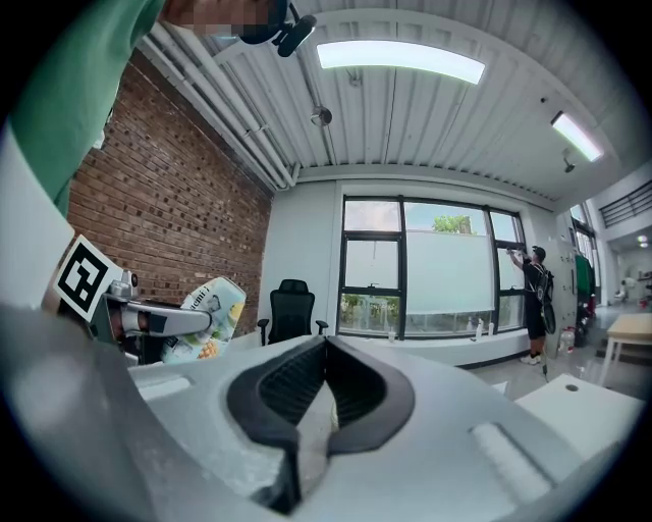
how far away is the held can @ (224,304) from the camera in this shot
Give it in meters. approximately 0.176 m
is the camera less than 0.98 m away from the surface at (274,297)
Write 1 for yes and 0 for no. 0
